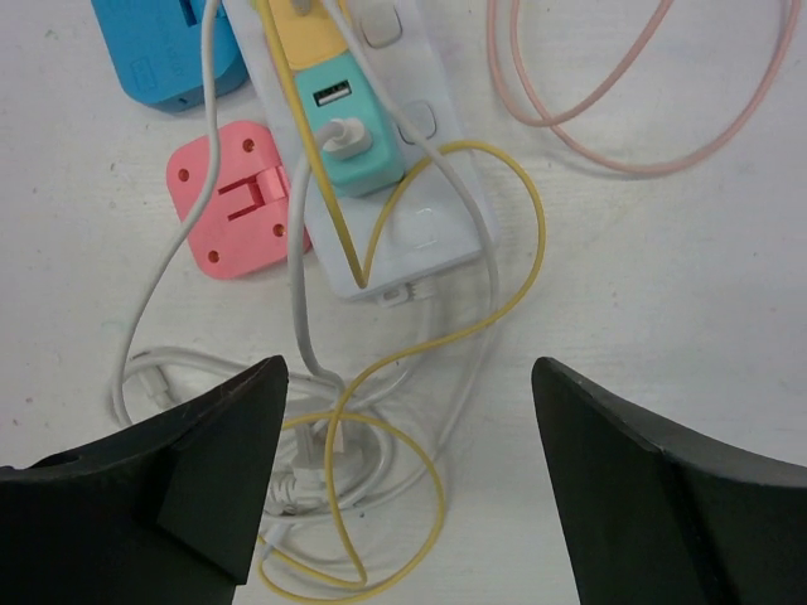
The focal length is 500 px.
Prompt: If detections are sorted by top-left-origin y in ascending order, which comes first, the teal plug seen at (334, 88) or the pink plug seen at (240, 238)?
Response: The teal plug.

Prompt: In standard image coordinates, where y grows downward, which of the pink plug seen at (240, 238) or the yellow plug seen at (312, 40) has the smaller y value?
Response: The yellow plug.

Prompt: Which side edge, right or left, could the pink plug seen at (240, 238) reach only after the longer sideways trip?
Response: Right.

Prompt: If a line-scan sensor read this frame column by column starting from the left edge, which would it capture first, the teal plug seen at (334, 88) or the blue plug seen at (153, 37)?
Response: The blue plug.

